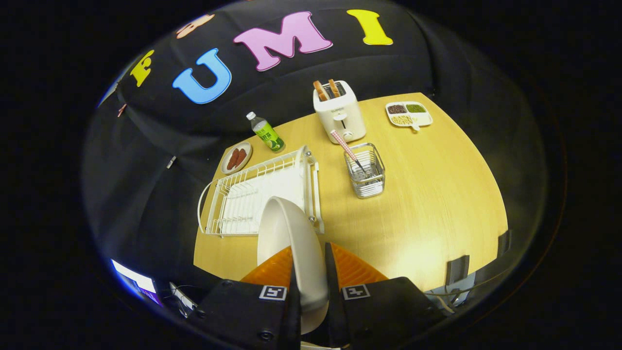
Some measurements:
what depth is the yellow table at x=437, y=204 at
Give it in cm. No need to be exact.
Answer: 28 cm
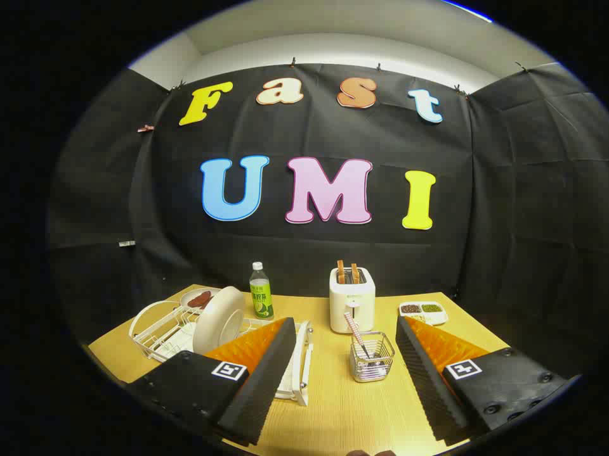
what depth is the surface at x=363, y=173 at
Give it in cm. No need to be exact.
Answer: 81 cm
